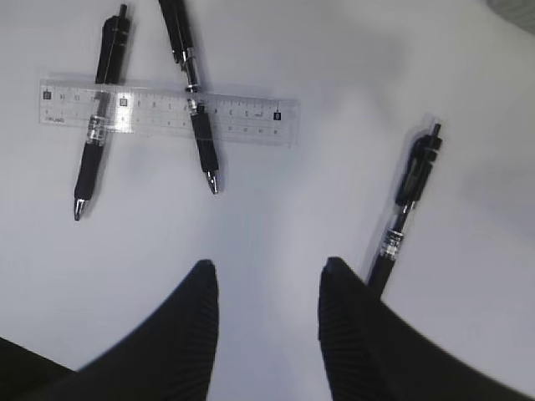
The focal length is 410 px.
Robot, how far forward along the gripper's axis is the ruler seen at x=168, y=111 from your fingertips? No need to be exact.

7 in

so is the ruler seen at x=168, y=111 left of the tool tip or what
True or false?

true

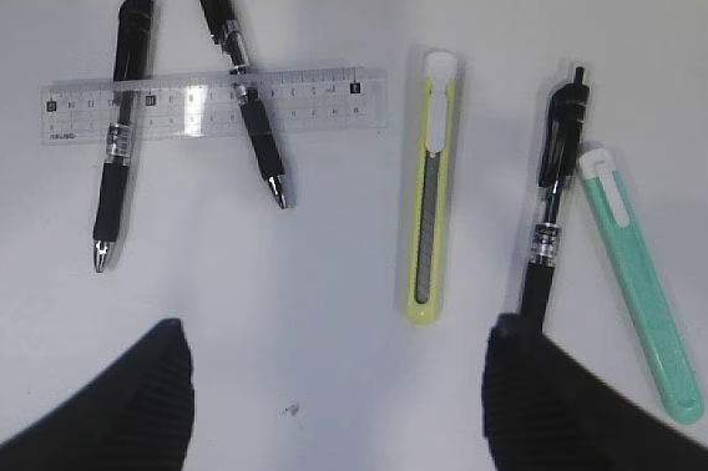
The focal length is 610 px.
Robot, how far forward along the gripper's axis is the pale yellow utility knife seen at x=430, y=192 from your fingertips? No need to be exact.

6 in

so is the pale yellow utility knife seen at x=430, y=192 left of the tool tip or what
True or false?

false

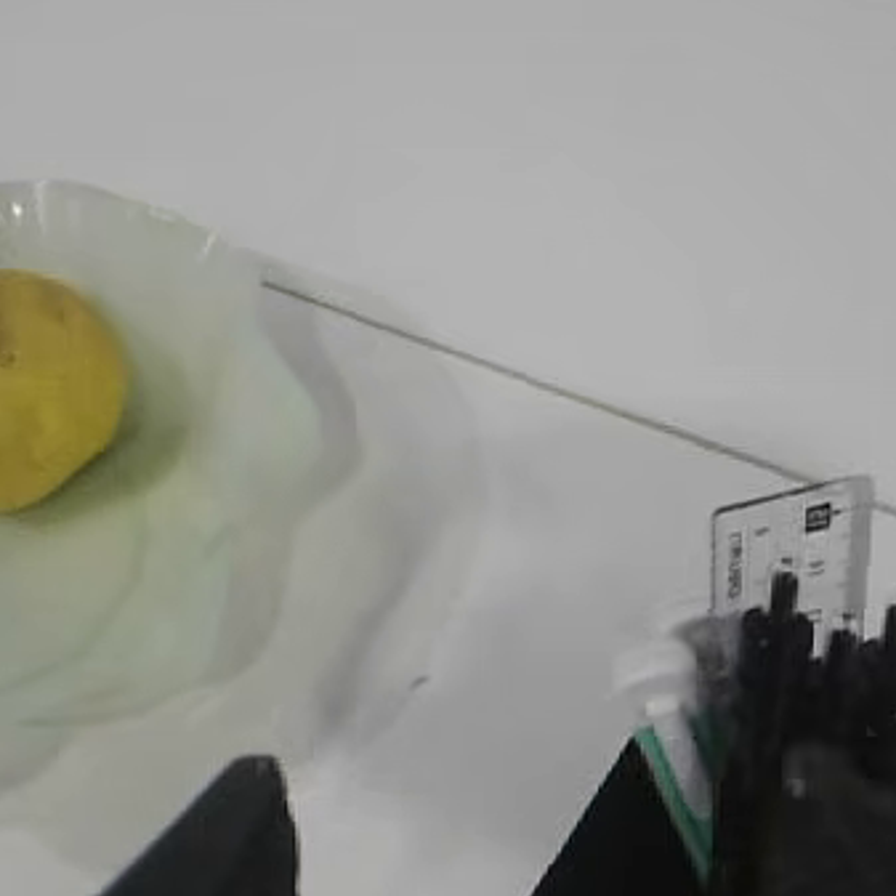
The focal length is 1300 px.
Robot, how far forward along the gripper's axis is the green-and-white handled knife seen at x=671, y=727 from your fingertips? No need to be exact.

3 in

so is the green-and-white handled knife seen at x=671, y=727 left of the tool tip or what
True or false?

false

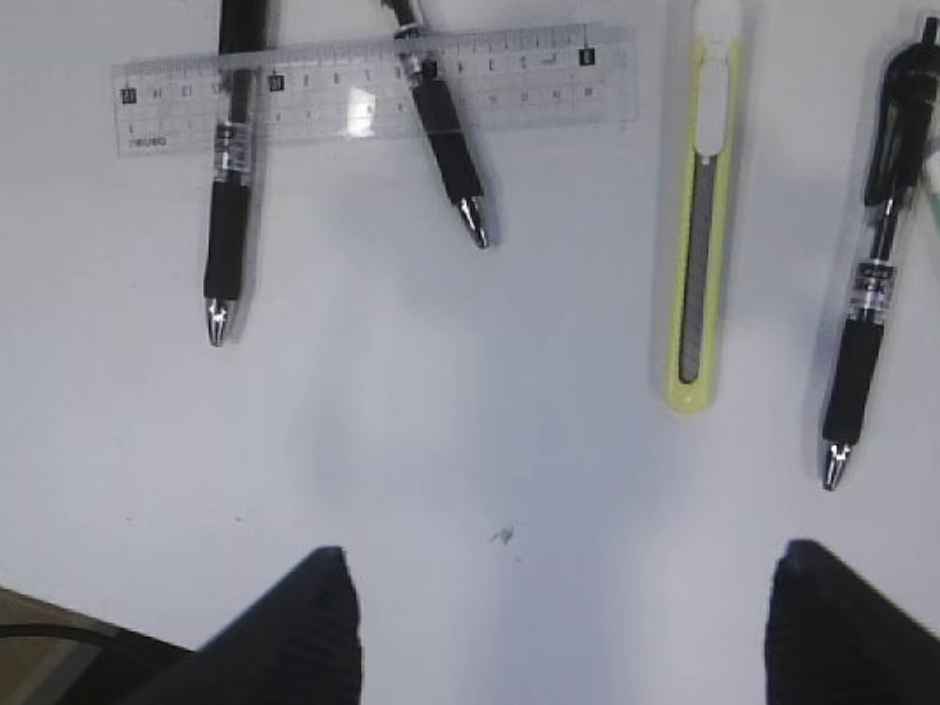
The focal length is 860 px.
Robot, how far forward along the gripper's axis is the yellow knife seen at x=704, y=227 from your fingertips? No need to be exact.

6 in

so is the yellow knife seen at x=704, y=227 left of the tool tip or what
True or false?

false

